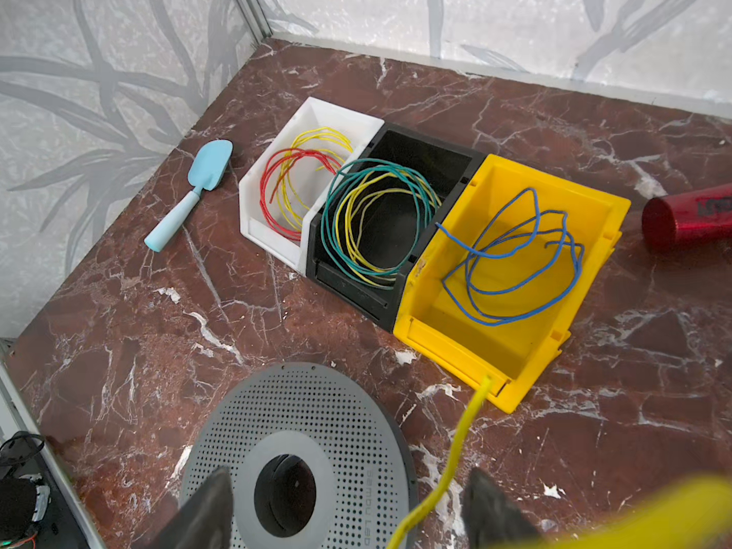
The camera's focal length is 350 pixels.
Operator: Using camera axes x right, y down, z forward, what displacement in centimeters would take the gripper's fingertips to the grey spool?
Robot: (-4.0, 5.4, 20.6)
